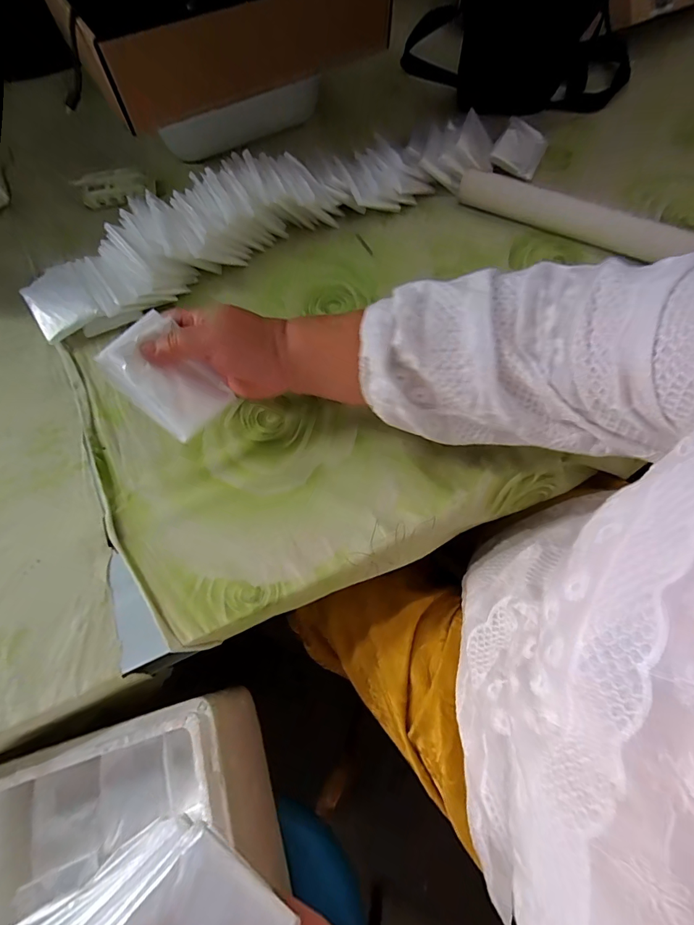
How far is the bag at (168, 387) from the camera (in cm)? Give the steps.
Edges: (125, 331), (204, 427)
Physical span ≈ 10.4 cm
Span in pixels = √((204 - 125)² + (427 - 331)²) = 124 px
Focal length ≈ 410 px
Depth = focal length · physical span / span in pixels = 410 · 10.4 / 124 = 34.4 cm
